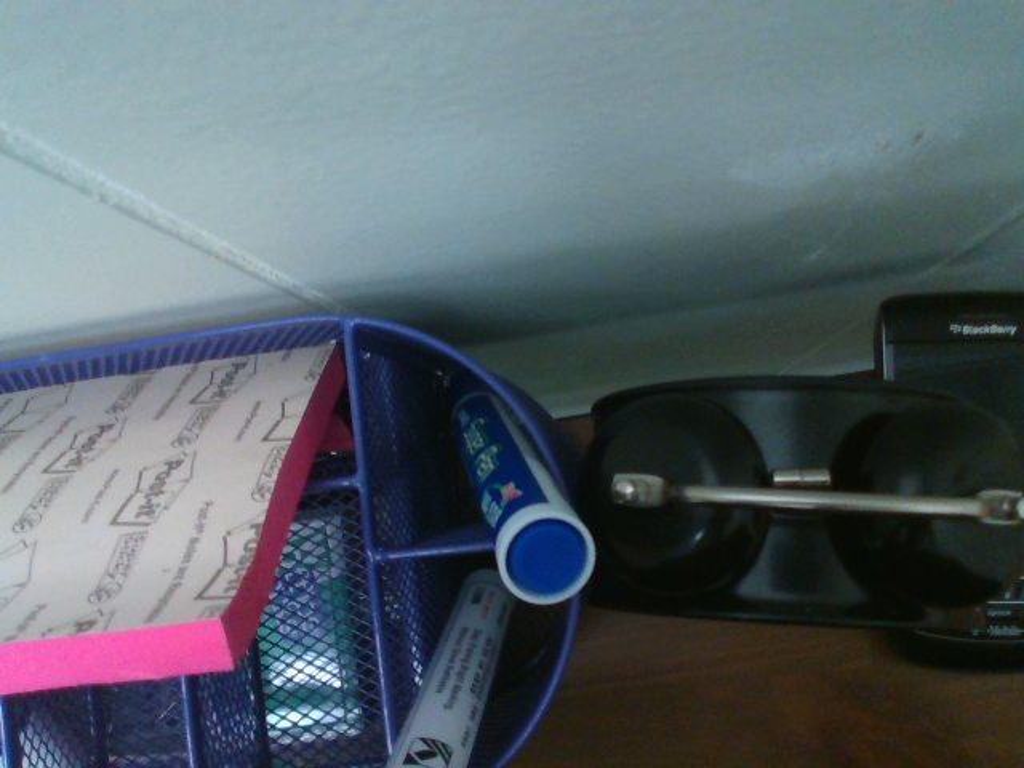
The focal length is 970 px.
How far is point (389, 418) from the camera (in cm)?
22.2
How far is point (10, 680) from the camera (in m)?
0.16
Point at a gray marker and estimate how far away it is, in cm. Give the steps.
Position in the image: (456, 690)
Edges: (431, 664), (490, 688)
Size in pixels = √((490 - 431)² + (688 - 664)²) = 64 px
Real size ≈ 1.4 cm
Depth = focal length · real size / size in pixels = 970 · 1.4 / 64 = 21.2 cm
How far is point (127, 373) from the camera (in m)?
0.23
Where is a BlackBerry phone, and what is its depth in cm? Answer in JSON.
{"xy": [960, 343], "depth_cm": 26.6}
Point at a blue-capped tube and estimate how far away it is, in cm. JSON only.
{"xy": [512, 498], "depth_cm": 17.2}
